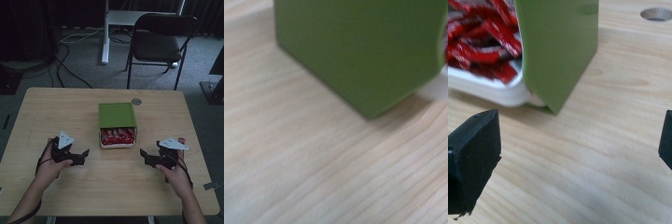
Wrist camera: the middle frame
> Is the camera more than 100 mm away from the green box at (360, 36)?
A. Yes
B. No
A
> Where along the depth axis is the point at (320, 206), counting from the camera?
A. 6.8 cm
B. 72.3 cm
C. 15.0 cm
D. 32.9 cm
C
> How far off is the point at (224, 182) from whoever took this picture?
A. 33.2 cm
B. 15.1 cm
B
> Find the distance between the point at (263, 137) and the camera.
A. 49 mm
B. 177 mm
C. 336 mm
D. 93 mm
B
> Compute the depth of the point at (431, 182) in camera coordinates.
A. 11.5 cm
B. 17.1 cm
B
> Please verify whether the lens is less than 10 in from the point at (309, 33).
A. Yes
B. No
A
